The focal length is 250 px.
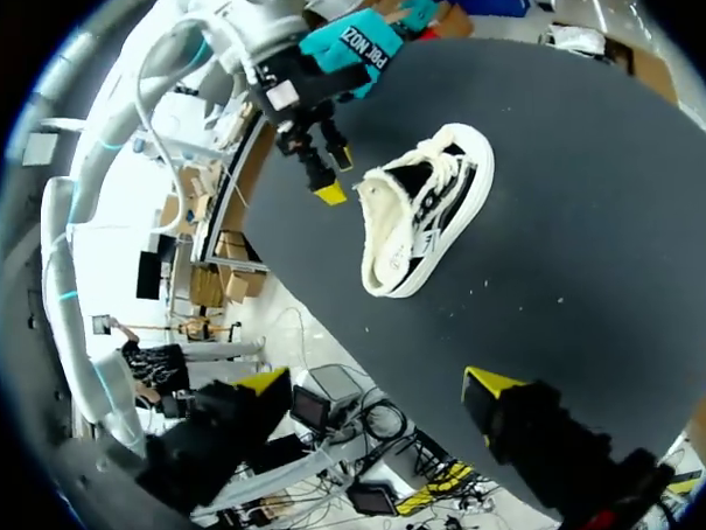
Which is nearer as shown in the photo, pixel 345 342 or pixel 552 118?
pixel 552 118

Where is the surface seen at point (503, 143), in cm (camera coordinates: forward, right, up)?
(26.7, 20.7, 17.8)

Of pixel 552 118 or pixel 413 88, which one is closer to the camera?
pixel 552 118

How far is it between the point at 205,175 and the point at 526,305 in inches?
67.43

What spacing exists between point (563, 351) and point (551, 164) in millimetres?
236

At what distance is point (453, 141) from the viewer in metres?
0.266

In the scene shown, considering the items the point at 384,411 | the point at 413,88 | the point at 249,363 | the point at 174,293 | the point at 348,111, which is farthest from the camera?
the point at 174,293

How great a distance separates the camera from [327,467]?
0.798m

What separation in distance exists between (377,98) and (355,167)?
0.602 ft

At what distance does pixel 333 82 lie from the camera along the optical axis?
0.188 metres

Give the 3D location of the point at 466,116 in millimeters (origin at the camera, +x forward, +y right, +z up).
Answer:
(309, 174, 243)

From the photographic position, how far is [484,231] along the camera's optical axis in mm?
277

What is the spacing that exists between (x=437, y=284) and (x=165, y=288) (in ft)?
11.005

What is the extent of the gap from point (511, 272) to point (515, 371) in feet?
0.396

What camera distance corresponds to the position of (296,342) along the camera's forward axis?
1.692 meters

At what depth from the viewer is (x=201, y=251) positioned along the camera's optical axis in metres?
1.275

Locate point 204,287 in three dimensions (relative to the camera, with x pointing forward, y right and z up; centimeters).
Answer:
(262.3, -184.1, -25.2)

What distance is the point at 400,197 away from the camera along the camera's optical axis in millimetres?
232

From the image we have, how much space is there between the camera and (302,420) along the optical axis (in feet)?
3.370

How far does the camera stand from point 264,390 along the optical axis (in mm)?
80

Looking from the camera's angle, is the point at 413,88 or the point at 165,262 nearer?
the point at 413,88

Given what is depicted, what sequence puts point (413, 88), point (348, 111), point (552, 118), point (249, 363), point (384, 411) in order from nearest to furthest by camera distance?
point (552, 118) → point (413, 88) → point (348, 111) → point (384, 411) → point (249, 363)

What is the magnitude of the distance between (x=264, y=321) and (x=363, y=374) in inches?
48.21
